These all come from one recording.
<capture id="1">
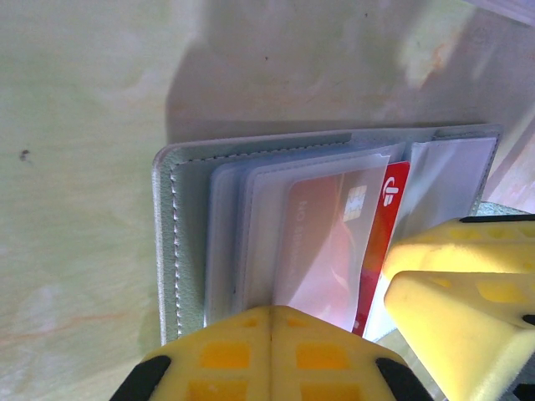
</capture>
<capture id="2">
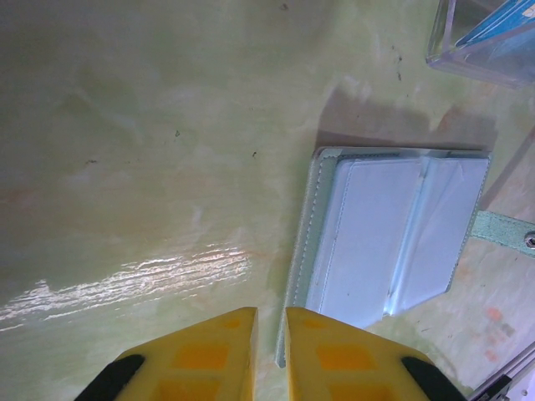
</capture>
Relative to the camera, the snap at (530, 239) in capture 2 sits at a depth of 0.214m.
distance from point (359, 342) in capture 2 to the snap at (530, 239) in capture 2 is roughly 0.210m
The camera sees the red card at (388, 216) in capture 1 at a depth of 0.113m.
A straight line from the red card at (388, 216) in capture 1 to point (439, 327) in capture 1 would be 0.037m long.
